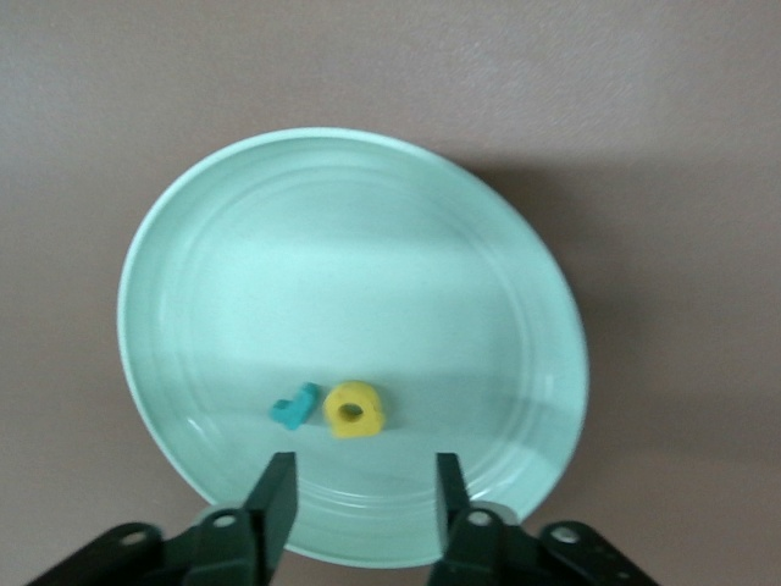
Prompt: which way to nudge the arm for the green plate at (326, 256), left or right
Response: left

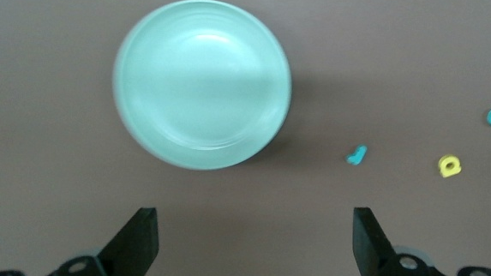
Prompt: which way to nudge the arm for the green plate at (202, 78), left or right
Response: left

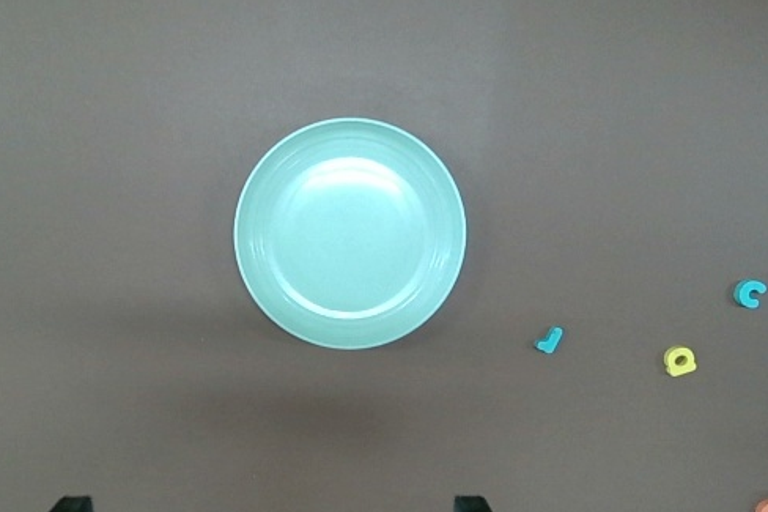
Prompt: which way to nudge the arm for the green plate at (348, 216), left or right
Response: right

